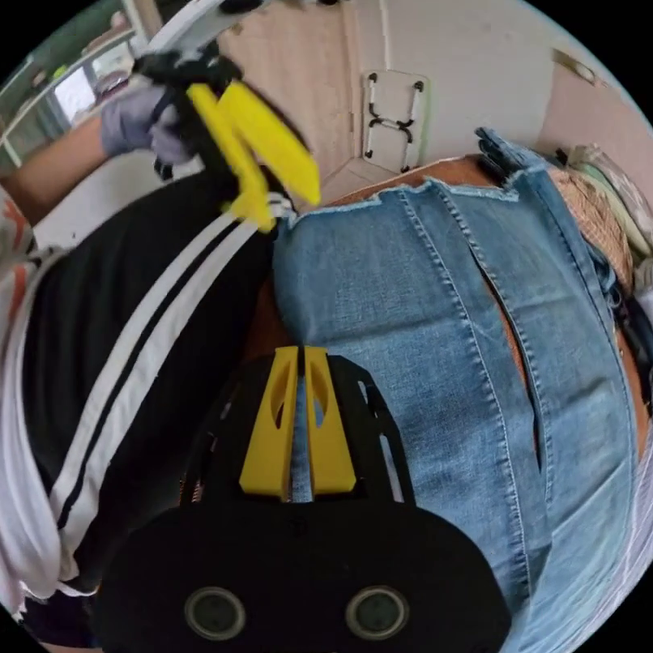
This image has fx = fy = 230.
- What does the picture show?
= A person in black clothing with white stripes holds a gripper with yellow fingers beside blue denim laid out flat, with another yellow-fingered gripper in the foreground.
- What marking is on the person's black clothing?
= White stripes
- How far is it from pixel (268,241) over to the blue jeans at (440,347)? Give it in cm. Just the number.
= 23.8
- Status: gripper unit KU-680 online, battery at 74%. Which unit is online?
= KU-680
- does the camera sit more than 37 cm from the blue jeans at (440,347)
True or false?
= false
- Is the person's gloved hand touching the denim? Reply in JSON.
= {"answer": "no"}
